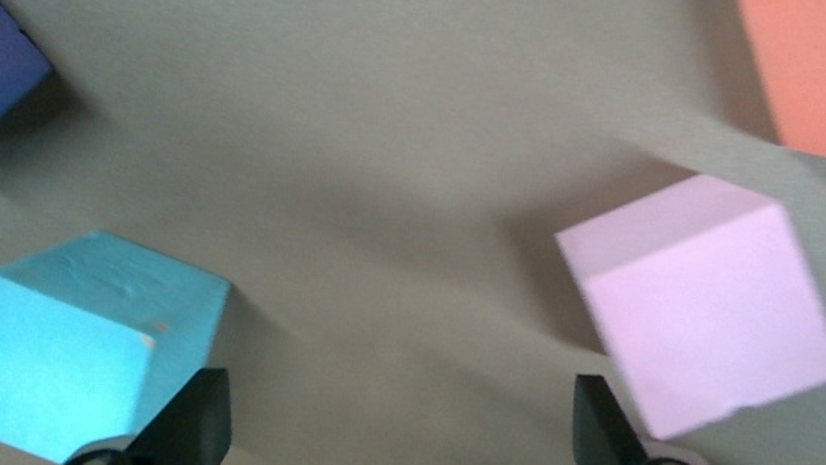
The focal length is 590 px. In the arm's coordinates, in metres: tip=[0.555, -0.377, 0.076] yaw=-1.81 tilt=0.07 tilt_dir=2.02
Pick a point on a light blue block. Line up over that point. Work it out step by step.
Light blue block: at (91, 329)
Going straight down, the gripper lands at: (425, 304)
Gap right in the image ≈ -0.106 m
Gap up in the image ≈ 0.011 m, after correcting for the viewing angle (in raw pixels, the point is below the landing spot)
Image right, in the arm's axes = (cos(yaw), sin(yaw)) = (cos(-1.81), sin(-1.81)) = (-0.237, -0.972)
Image up, in the arm's axes = (-sin(yaw), cos(yaw)) = (0.972, -0.237)
Move = gap right · image right + gap up · image up = -0.106 · (-0.237, -0.972) + 0.011 · (0.972, -0.237) = (0.036, 0.100) m
Goal = tip + move = (0.555, -0.377) + (0.036, 0.100) = (0.591, -0.277) m
Length of the move = √(0.036² + 0.100²) = 0.106 m
Already lined up (within 0.02 m)? 0.106 ≥ 0.02, so no
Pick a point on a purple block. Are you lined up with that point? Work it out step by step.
Purple block: at (695, 280)
Going straight down, the gripper lands at: (425, 304)
Gap right in the image ≈ 0.084 m
Gap up in the image ≈ 0.032 m
Image right, in the arm's axes = (cos(yaw), sin(yaw)) = (cos(-1.81), sin(-1.81)) = (-0.237, -0.972)
Image up, in the arm's axes = (-sin(yaw), cos(yaw)) = (0.972, -0.237)
Move = gap right · image right + gap up · image up = 0.084 · (-0.237, -0.972) + 0.032 · (0.972, -0.237) = (0.011, -0.089) m
Goal = tip + move = (0.555, -0.377) + (0.011, -0.089) = (0.566, -0.466) m
Length of the move = √(0.011² + (-0.089)²) = 0.090 m
Lined up (within 0.02 m)? 0.090 ≥ 0.02, so no
